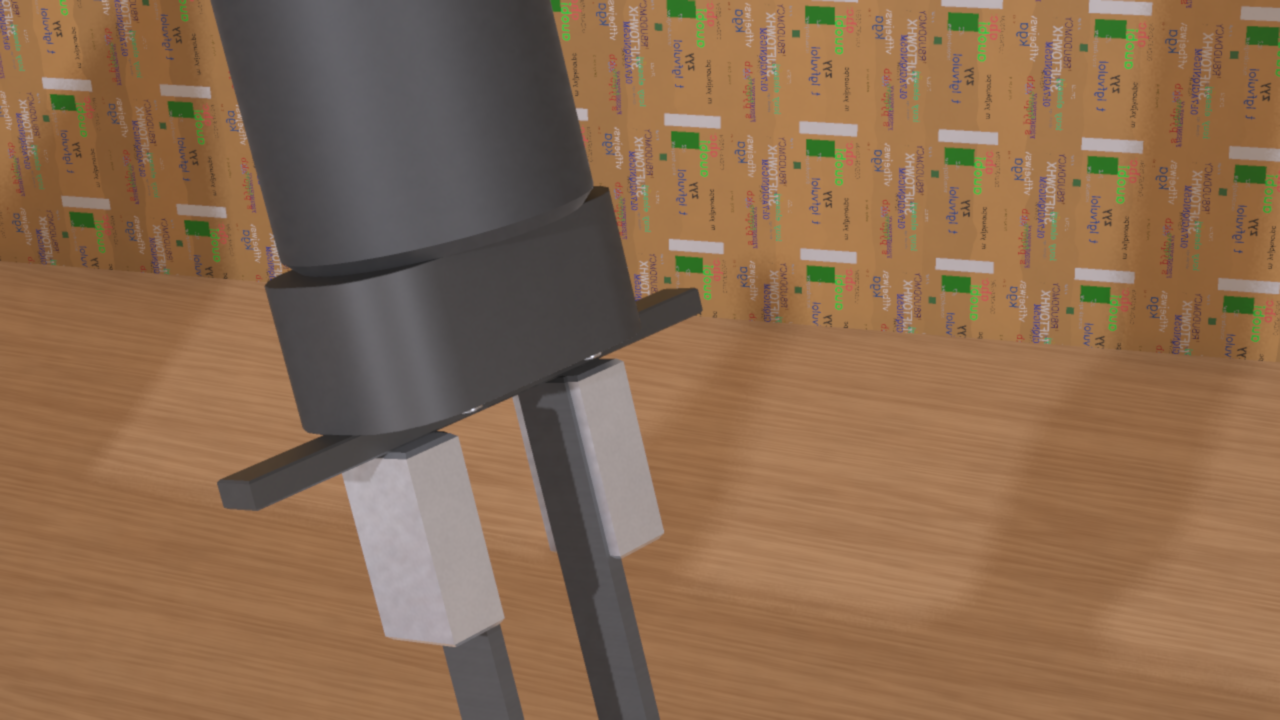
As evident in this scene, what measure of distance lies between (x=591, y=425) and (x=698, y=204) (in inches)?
92.89

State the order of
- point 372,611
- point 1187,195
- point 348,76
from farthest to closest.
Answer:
point 1187,195, point 372,611, point 348,76

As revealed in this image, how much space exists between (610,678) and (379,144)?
0.137 meters

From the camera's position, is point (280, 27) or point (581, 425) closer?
point (280, 27)

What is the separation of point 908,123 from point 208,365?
0.897m

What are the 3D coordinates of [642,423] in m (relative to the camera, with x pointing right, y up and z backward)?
(0.003, -0.073, -2.664)

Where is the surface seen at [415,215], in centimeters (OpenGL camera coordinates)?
(-4.2, 2.7, -43.9)

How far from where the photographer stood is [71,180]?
10.009ft

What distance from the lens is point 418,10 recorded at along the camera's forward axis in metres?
0.432

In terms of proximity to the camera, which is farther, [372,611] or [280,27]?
[372,611]

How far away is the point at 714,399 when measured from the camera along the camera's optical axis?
270.9cm

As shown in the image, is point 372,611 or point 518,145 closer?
point 518,145

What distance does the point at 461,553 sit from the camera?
46.2 centimetres

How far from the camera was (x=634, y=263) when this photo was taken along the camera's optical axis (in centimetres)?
289.5

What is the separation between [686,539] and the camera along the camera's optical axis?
7.987 feet

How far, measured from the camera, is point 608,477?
49.0 centimetres

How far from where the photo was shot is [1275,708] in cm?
213.3

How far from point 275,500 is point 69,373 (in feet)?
8.122

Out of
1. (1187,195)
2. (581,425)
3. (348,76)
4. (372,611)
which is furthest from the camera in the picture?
(1187,195)

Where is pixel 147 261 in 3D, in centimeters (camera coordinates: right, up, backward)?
(-65.4, 13.1, -307.9)

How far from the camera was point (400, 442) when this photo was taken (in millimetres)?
458

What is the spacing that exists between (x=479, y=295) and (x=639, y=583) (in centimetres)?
192.7

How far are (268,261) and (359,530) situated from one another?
2601 millimetres
